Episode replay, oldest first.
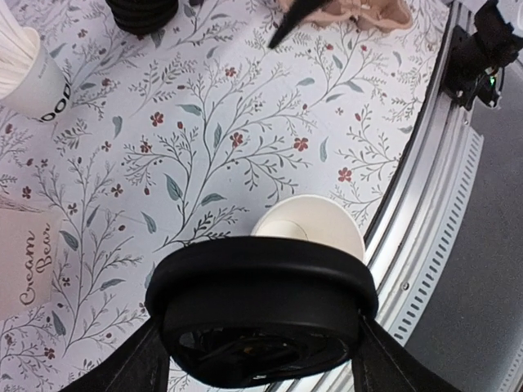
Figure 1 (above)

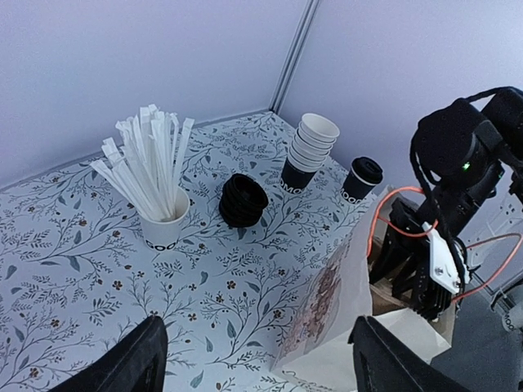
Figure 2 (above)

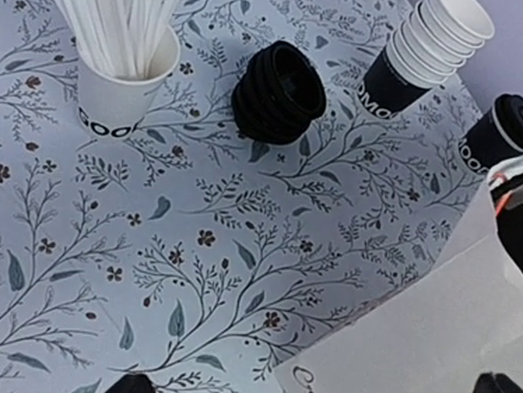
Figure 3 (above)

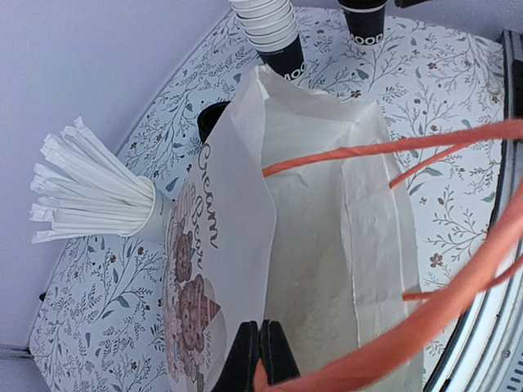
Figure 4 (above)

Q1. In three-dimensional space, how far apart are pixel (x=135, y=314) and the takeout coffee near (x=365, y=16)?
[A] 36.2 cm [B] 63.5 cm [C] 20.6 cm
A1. B

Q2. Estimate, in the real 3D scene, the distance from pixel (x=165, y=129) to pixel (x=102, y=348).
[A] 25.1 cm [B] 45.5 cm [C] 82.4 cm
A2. B

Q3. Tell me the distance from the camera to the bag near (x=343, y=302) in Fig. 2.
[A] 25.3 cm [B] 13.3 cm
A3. A

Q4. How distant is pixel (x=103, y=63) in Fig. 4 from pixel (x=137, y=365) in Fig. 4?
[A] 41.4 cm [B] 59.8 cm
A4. B

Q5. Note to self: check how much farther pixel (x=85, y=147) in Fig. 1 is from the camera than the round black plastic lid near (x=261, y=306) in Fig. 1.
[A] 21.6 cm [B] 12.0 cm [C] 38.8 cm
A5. A

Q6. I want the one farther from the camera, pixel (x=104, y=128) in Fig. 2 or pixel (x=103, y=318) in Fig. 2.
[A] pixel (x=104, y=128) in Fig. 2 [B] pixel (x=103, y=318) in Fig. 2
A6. A

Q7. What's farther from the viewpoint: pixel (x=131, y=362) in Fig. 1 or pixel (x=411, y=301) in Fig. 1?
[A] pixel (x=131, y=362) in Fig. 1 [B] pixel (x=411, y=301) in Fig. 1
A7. B

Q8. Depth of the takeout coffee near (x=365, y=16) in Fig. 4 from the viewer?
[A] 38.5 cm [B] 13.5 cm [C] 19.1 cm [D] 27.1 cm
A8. A

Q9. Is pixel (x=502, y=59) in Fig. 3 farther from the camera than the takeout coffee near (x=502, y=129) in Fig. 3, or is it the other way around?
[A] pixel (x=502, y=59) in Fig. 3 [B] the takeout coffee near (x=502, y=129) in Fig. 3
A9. A

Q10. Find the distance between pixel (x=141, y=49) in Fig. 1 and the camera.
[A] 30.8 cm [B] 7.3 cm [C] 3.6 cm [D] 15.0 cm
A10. A

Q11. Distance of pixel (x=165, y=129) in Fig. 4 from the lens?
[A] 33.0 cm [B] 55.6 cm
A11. B

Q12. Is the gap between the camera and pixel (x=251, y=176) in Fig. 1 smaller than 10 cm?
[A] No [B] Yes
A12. A

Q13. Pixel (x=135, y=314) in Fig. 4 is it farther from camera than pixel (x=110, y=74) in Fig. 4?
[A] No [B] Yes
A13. A

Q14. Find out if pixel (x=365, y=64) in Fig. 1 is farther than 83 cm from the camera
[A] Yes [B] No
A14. B

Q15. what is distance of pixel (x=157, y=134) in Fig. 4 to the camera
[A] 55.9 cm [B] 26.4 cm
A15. A

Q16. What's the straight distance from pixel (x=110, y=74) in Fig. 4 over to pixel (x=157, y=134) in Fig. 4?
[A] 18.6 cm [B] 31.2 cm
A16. A

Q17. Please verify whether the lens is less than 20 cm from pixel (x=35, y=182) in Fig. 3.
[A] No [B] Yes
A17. A

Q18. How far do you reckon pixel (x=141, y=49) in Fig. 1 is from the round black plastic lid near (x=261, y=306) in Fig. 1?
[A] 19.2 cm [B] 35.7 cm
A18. B

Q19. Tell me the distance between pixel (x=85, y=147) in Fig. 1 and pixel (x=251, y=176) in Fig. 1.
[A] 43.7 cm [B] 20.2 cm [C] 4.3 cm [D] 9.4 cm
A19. B

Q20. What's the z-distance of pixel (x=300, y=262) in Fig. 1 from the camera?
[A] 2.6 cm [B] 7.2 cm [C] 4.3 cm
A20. B

